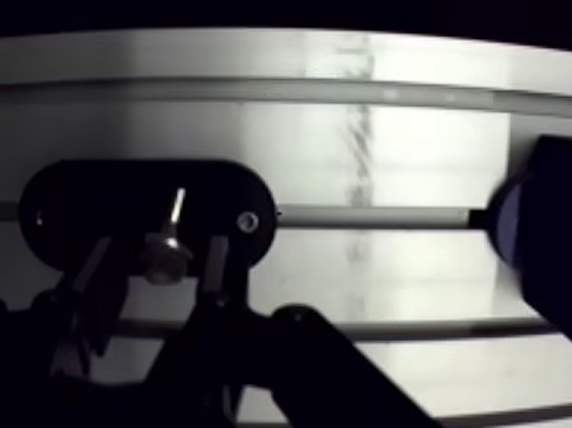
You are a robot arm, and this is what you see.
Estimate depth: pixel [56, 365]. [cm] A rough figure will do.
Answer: approximately 11 cm
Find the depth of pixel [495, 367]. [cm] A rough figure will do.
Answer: approximately 24 cm
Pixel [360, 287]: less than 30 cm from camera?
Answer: yes
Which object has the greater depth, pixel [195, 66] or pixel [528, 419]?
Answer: pixel [528, 419]
